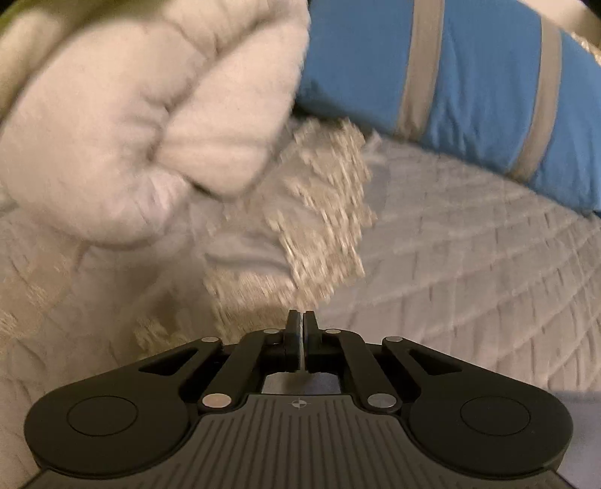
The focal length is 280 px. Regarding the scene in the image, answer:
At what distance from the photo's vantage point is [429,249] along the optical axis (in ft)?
0.836

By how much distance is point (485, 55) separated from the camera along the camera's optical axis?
0.835 ft

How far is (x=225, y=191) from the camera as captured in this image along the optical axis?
0.320 m

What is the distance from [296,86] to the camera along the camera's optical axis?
342 mm

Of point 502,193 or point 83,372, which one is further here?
point 502,193

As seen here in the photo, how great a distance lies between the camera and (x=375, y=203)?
0.303 m

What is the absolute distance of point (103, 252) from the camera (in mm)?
256

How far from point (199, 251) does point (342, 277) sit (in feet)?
0.403

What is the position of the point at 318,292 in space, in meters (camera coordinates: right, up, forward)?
(0.016, -0.031, 0.216)

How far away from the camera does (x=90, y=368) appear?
7.09 inches

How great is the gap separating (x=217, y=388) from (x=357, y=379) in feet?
0.122

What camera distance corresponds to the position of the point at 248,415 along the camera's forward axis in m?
0.055

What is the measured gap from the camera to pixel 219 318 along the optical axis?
192 millimetres

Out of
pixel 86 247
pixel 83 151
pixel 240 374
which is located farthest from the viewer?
pixel 86 247

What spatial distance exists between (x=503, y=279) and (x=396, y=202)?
0.491ft

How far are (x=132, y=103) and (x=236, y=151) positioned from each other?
0.141m

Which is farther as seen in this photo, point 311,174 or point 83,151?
point 311,174

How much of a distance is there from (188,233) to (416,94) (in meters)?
0.362

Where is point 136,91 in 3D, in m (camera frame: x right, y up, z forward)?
(-0.130, 0.129, 0.170)

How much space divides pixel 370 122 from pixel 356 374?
1.321 feet

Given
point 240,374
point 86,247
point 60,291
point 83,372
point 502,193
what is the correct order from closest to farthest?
point 240,374 → point 83,372 → point 60,291 → point 86,247 → point 502,193

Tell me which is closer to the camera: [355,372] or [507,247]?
[355,372]

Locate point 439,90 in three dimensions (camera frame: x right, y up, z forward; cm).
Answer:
(20.1, 23.1, 31.1)
